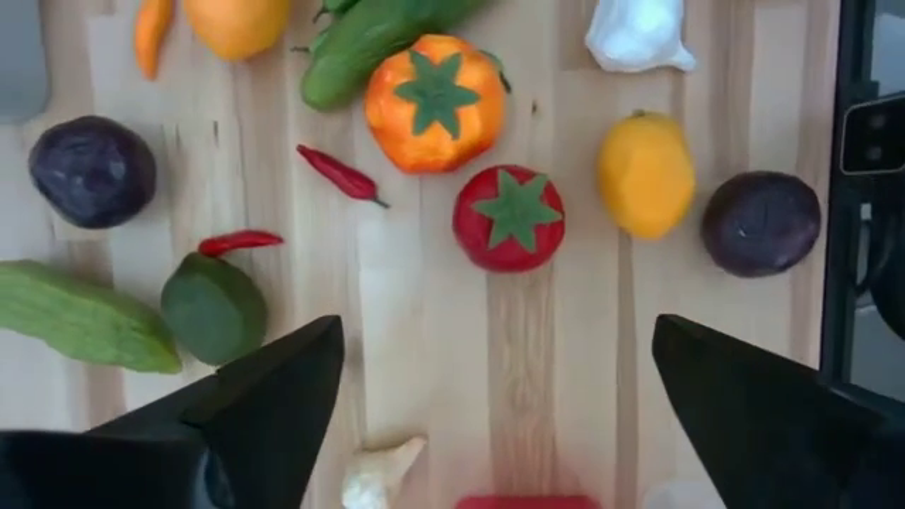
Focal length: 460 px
If the white garlic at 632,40 tows the orange pepper at 434,98 behind it, which way is the pair heading in the image, right or left? Answer: right
If the image were spun a whole turn in its own plane, would the orange pepper at 434,98 lie to the left or right of the white garlic? Answer: left
If the photo were read like a map with north at the top, which of the orange pepper at 434,98 or the small red tomato at 506,217 would be further north? Answer: the orange pepper
